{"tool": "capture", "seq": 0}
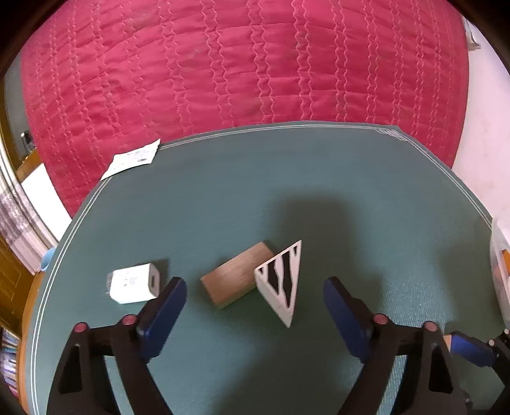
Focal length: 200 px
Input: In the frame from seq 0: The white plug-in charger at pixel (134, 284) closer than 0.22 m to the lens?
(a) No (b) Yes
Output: (b) Yes
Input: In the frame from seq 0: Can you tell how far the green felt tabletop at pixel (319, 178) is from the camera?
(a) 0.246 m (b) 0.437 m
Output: (a) 0.246 m
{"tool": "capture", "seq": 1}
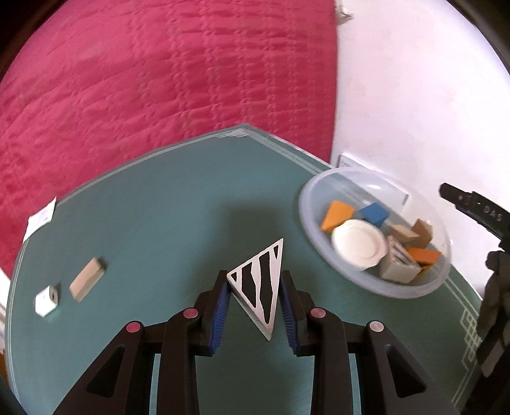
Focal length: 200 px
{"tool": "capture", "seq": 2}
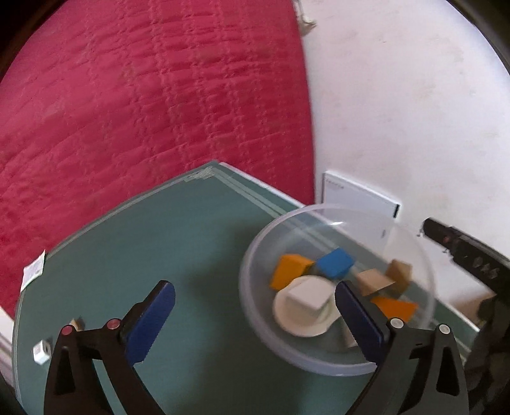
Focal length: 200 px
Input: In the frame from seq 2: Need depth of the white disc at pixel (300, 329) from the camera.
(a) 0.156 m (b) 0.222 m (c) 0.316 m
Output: (a) 0.156 m
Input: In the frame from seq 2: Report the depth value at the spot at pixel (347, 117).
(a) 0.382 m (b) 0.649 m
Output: (b) 0.649 m
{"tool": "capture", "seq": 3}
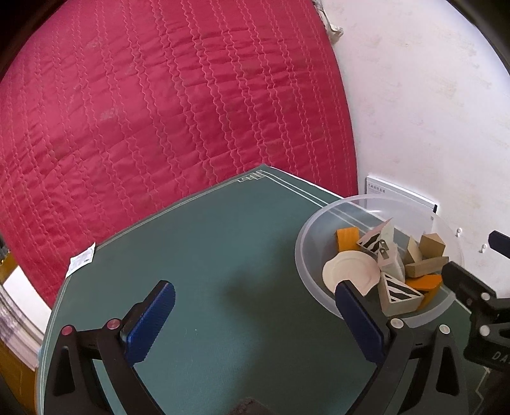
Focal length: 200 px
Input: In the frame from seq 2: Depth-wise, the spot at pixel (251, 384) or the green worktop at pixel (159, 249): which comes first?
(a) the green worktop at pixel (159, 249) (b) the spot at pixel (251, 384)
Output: (b) the spot at pixel (251, 384)
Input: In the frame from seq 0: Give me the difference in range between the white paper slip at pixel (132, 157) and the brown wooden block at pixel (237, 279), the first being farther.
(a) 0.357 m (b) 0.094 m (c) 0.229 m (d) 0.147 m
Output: (c) 0.229 m
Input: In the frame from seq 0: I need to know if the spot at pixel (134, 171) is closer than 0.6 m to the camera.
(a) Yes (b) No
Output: (a) Yes
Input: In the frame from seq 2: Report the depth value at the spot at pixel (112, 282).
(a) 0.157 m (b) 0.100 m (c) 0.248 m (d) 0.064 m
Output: (c) 0.248 m
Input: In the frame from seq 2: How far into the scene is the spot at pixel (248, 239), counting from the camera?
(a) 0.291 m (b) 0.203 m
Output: (a) 0.291 m
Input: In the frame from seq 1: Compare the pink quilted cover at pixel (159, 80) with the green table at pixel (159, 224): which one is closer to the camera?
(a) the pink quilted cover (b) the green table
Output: (b) the green table
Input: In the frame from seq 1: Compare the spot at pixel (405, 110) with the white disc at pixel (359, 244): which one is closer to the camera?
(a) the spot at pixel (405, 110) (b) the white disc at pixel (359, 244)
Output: (b) the white disc at pixel (359, 244)
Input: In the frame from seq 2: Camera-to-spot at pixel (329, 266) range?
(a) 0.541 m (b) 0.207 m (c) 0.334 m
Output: (b) 0.207 m
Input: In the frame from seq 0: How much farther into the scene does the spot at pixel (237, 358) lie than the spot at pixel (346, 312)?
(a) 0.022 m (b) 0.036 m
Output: (b) 0.036 m
